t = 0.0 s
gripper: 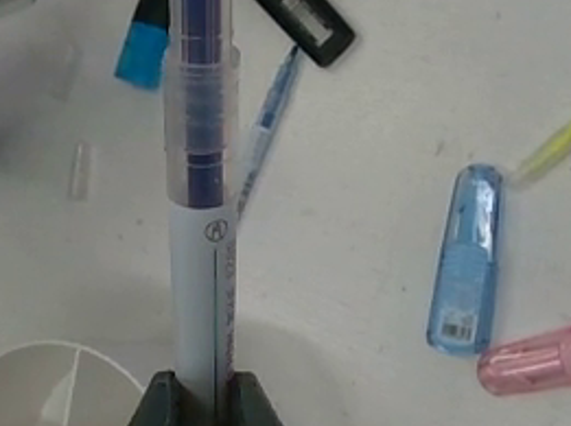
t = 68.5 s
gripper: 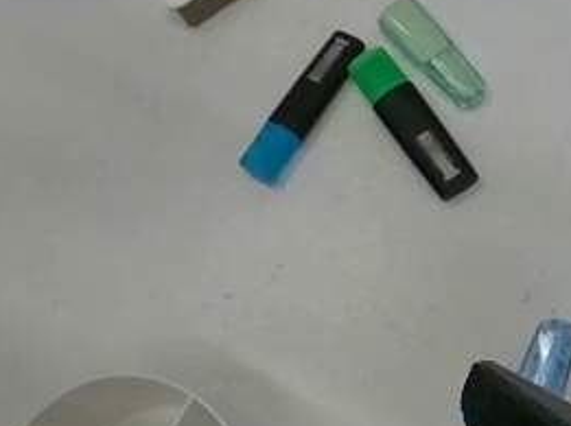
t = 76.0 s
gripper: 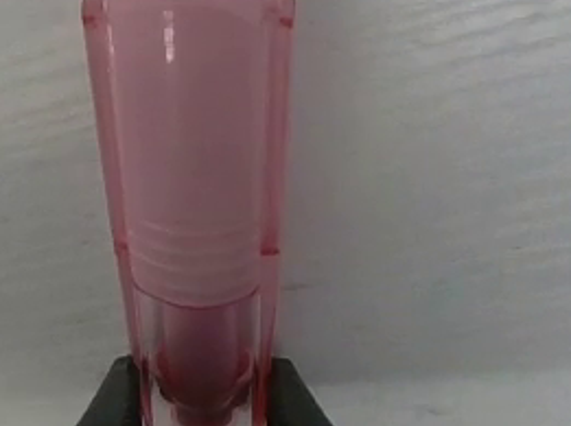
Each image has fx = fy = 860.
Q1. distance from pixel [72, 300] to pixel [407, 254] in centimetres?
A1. 5.6cm

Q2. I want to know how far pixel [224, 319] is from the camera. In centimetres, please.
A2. 13.4cm

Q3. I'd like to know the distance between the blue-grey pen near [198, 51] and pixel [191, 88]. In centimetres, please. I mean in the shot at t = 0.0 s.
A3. 0.5cm

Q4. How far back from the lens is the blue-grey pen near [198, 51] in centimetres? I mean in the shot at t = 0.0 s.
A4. 10.9cm

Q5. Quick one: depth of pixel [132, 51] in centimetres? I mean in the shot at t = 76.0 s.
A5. 11.6cm

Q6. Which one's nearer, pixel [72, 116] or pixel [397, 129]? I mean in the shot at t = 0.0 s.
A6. pixel [397, 129]

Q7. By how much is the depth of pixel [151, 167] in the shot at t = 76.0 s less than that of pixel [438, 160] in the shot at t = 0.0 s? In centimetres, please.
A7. 29.1cm

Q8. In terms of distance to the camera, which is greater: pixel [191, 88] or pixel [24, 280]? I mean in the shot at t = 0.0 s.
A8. pixel [24, 280]

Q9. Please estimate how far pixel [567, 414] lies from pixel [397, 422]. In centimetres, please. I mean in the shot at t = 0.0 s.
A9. 7.6cm

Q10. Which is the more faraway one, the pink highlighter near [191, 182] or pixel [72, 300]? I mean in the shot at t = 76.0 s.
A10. pixel [72, 300]

